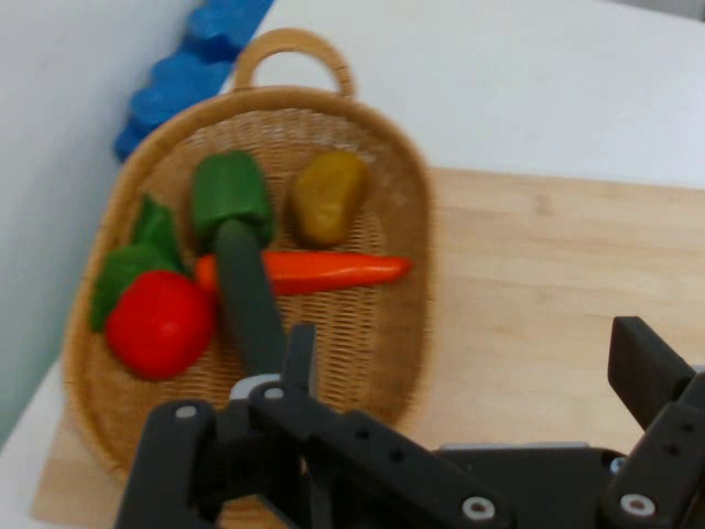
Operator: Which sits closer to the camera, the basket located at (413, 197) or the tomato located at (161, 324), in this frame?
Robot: tomato
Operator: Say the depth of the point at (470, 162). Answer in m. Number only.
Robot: 0.64
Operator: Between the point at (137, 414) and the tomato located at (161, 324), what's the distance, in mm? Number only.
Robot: 75
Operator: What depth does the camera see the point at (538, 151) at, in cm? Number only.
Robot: 65
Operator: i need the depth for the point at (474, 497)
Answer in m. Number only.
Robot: 0.10
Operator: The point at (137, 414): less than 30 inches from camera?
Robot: yes
